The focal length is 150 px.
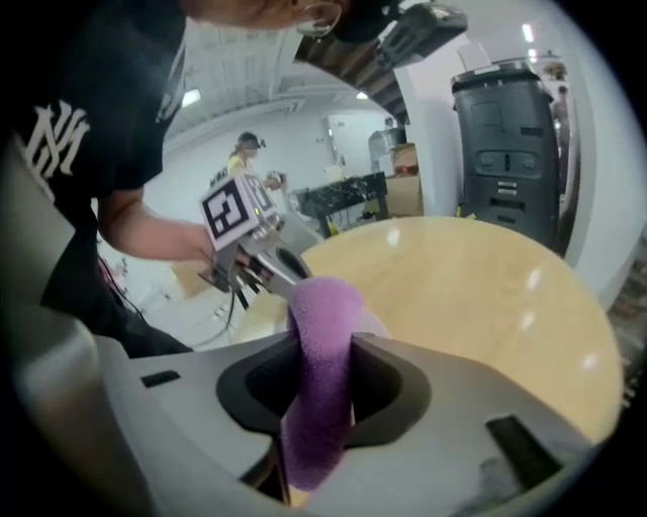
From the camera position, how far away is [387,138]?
152.4 cm

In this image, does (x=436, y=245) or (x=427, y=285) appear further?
(x=436, y=245)

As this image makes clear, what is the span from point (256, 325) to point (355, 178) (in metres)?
0.78

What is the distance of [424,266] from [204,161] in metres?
3.63

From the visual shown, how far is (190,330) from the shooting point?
4.698 feet

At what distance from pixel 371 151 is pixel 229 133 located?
261.2 centimetres

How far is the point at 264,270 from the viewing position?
0.17 metres

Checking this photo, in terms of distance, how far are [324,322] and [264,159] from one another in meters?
3.31

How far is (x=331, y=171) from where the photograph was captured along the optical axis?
31.83 inches

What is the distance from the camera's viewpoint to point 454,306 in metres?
0.14

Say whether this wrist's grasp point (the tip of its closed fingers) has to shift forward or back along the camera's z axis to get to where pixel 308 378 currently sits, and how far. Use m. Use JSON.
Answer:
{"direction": "back", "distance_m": 0.027}

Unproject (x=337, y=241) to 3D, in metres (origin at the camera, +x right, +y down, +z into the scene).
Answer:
(0.037, -0.043, 0.406)

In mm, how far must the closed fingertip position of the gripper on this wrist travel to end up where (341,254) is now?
249

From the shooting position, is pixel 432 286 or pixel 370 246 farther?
pixel 370 246

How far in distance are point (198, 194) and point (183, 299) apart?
2012 millimetres

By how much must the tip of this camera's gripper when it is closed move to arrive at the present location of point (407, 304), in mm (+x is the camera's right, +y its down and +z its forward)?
(115, 7, 70)

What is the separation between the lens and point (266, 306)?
0.26 metres

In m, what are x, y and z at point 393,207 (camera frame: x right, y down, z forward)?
(0.504, -0.361, 1.011)

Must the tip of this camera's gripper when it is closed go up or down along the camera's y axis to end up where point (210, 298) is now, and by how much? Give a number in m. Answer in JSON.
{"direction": "down", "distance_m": 0.550}

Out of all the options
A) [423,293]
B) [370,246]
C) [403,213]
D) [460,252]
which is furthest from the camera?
[403,213]

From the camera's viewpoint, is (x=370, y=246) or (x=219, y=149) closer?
(x=370, y=246)

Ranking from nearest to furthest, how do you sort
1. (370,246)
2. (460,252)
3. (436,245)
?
1. (460,252)
2. (436,245)
3. (370,246)

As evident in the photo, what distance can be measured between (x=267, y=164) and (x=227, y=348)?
3280mm

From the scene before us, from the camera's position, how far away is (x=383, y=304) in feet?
0.63

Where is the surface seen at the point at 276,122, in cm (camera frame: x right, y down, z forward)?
(-90.8, -262.7, 232.5)

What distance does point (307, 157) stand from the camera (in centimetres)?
274.1

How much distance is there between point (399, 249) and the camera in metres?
0.28
